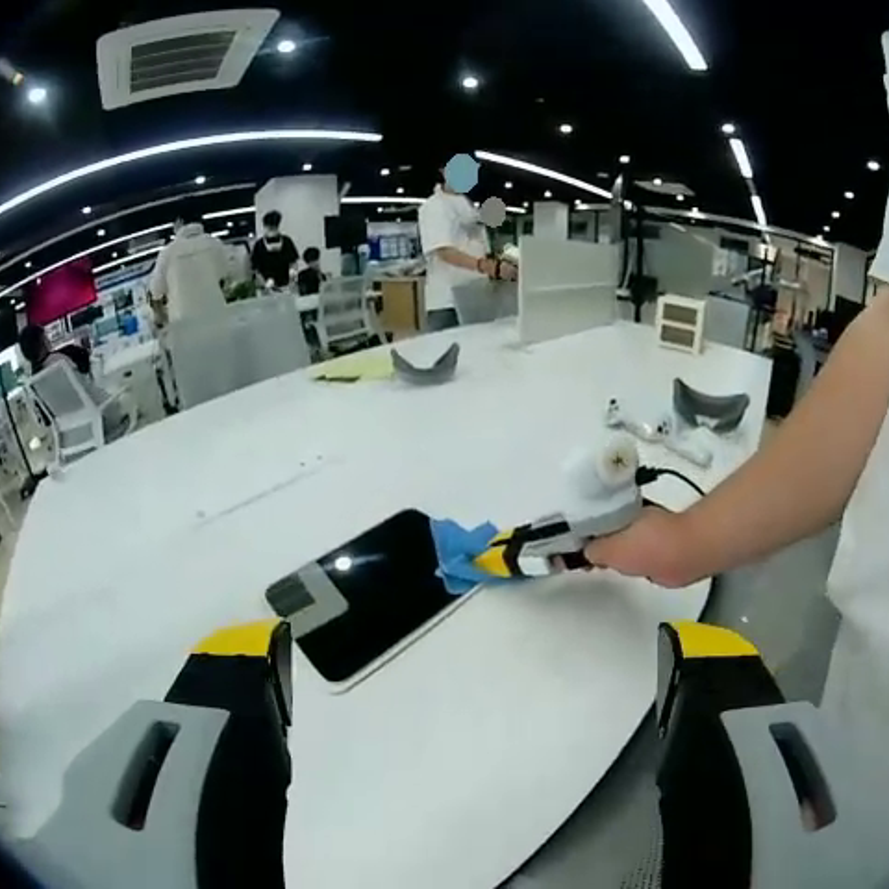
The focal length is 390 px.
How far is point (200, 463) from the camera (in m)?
0.646
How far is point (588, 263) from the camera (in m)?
1.412
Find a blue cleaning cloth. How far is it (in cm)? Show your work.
Location: (456, 545)
Endpoints: (460, 524), (474, 585)
Size in pixels = sqrt((474 - 460)^2 + (585 - 524)^2) = 63 px
Real size ≈ 6.9 cm
Depth = focal length * real size / size in pixels = 390 * 6.9 / 63 = 42.7 cm
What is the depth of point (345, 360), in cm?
118.8
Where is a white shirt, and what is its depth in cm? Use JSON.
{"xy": [449, 221], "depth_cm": 153.6}
